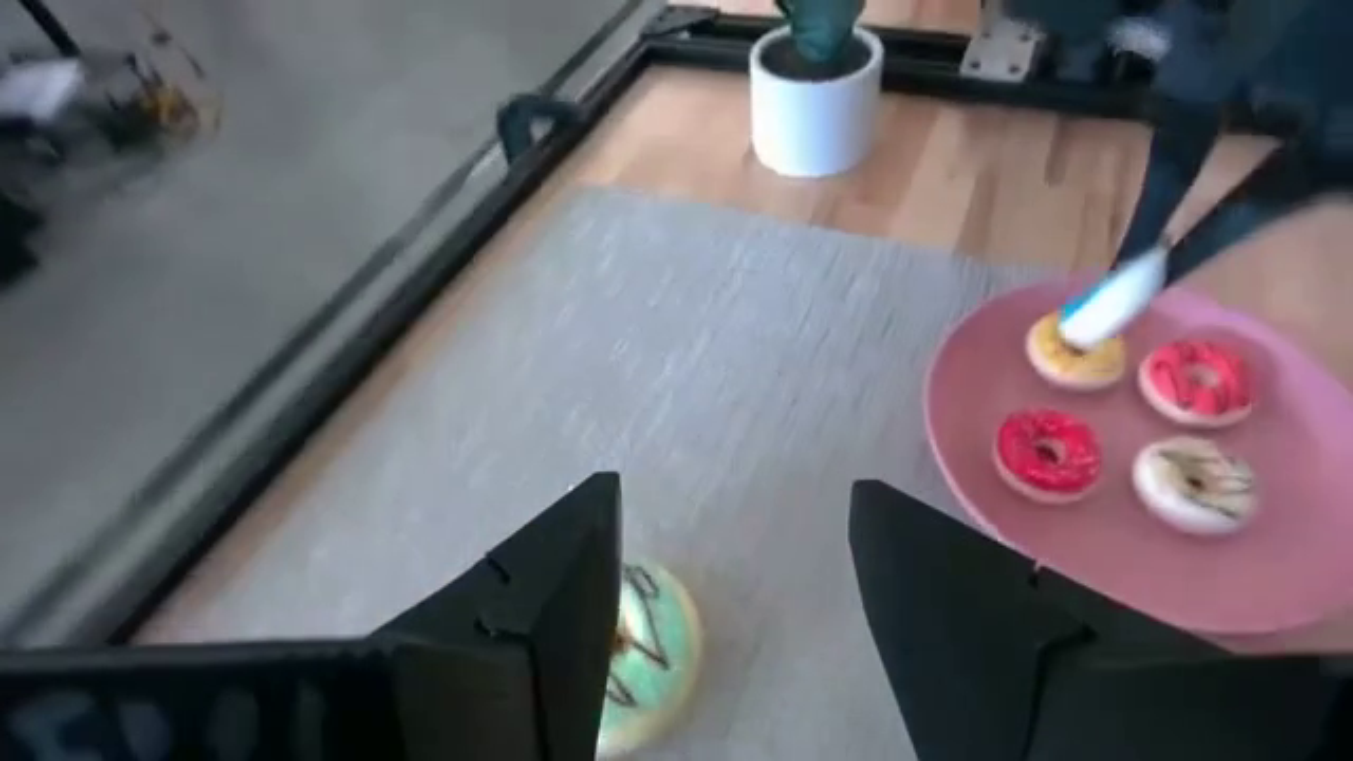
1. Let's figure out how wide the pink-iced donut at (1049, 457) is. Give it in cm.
4.7 cm
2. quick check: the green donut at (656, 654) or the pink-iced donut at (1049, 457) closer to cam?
the green donut
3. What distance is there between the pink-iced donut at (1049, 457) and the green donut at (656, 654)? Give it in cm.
20.7 cm
